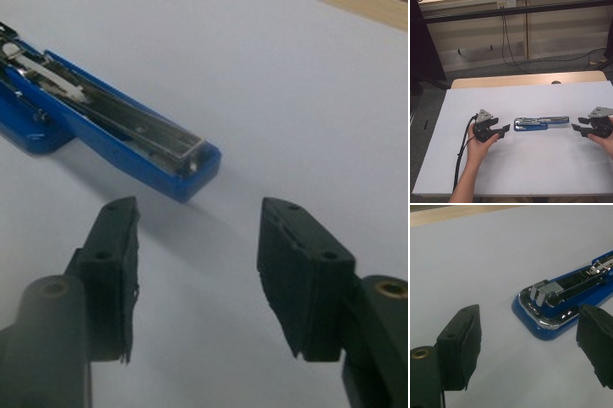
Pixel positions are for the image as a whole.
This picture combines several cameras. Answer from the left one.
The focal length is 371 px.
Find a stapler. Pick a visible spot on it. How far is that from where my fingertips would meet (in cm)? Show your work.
Where the fingertips would meet: pixel (195, 225), depth ≈ 11.2 cm
Stapler: pixel (87, 109), depth ≈ 15.8 cm
Ahead = object depth - fingertip depth = 15.8 - 11.2 = 4.6 cm
Right of the fingertips ≈ -4.2 cm
Down from the fingertips ≈ -4.7 cm
Distance = √(ahead² + right² + down²) = √(4.6² + (-4.2)² + (-4.7)²) = 7.8 cm
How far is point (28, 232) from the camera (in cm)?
15.9
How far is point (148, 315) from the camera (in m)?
0.138
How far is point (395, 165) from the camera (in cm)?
18.6
